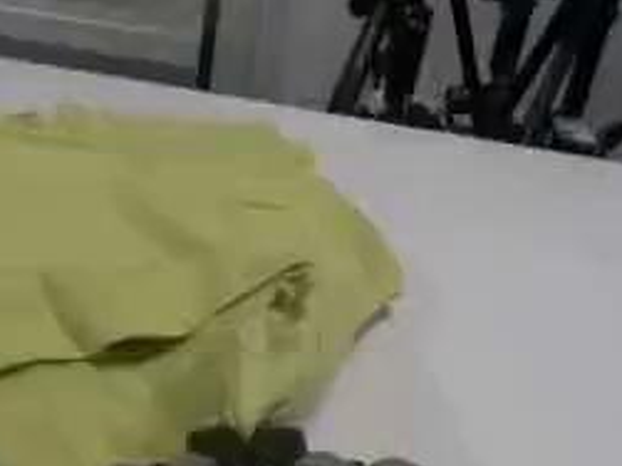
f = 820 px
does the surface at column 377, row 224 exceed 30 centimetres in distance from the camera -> yes
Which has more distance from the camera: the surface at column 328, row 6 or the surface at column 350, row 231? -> the surface at column 328, row 6
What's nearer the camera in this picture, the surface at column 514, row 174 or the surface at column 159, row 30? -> the surface at column 514, row 174
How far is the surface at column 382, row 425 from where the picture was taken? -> approximately 31.0 centimetres
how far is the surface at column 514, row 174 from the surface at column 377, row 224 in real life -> approximately 15.9 centimetres
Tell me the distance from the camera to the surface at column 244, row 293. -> approximately 35.0 centimetres
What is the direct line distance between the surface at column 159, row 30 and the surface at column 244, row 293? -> approximately 80.9 centimetres
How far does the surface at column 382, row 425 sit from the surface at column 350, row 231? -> approximately 13.8 centimetres
